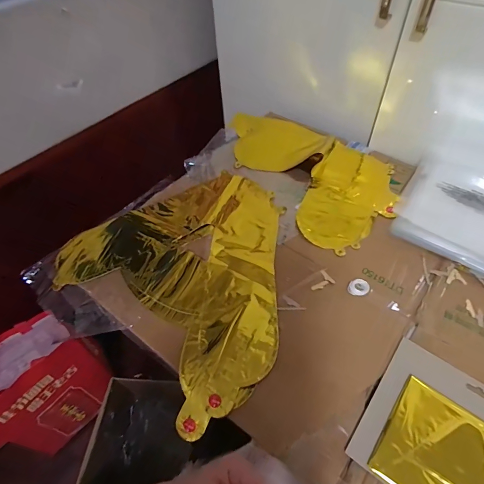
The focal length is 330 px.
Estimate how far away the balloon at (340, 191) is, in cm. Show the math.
Endpoints: (369, 154), (329, 249)
Real size ~ 18.8 cm
Apparent size = sqrt((369 - 329)**2 + (249 - 154)**2) = 103 px
Depth = focal length * real size / apparent size = 330 * 18.8 / 103 = 60.2 cm
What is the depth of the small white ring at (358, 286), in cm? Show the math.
Endpoints: (347, 288), (370, 288)
Real size ~ 3.4 cm
Apparent size = 370 - 347 = 23 px
Depth = focal length * real size / apparent size = 330 * 3.4 / 23 = 48.8 cm
